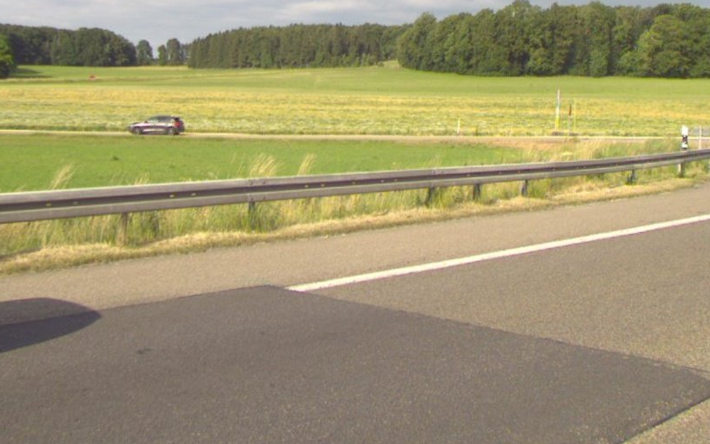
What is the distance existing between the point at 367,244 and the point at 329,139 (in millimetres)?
52374

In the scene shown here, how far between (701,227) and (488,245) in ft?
13.4

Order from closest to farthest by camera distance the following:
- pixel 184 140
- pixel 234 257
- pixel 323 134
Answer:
pixel 234 257
pixel 184 140
pixel 323 134

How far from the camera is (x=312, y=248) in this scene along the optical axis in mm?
10434

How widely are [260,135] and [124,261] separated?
55.0 metres

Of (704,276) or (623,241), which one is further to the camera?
(623,241)

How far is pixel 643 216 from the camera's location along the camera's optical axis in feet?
46.9

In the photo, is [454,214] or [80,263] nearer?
[80,263]

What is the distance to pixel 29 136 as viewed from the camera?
63.1 m

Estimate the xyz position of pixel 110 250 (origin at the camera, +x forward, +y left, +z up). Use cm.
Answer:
(959, 272, -30)

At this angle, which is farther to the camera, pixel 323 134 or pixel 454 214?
pixel 323 134

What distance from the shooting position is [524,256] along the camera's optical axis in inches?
400

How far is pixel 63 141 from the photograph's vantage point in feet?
197

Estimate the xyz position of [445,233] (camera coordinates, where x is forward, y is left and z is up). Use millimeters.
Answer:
(11896, -1192, -133)

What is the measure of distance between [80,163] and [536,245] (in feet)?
119

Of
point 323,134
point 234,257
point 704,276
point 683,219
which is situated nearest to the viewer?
point 704,276

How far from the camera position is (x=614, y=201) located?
16.8m

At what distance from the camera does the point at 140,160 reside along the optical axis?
4504 cm

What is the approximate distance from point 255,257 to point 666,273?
4225 mm

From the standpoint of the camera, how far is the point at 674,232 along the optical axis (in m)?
12.4

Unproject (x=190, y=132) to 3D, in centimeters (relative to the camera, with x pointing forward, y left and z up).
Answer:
(6769, 1307, 673)

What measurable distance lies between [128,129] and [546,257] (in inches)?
2622

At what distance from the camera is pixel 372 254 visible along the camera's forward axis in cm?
1010
